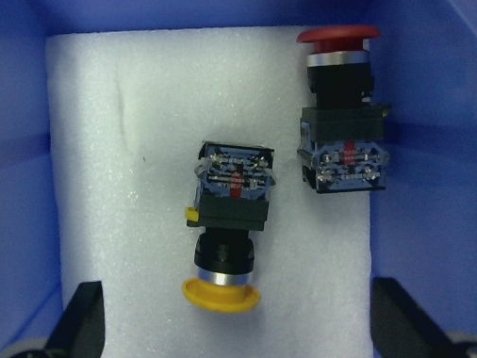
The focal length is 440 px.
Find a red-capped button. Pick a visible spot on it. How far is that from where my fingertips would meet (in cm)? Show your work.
Where the fingertips would meet: pixel (233, 290), depth ≈ 16.0 cm
Red-capped button: pixel (338, 38), depth ≈ 20.7 cm
Forward = object depth - fingertip depth = 20.7 - 16.0 = 4.7 cm
Right of the fingertips ≈ 5.3 cm
Down from the fingertips ≈ -10.3 cm
Straight-line distance = √(forward² + right² + down²) = √(4.7² + 5.3² + (-10.3)²) = 12.5 cm
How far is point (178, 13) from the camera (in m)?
0.22
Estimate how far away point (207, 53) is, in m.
0.23
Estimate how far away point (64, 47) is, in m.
0.23
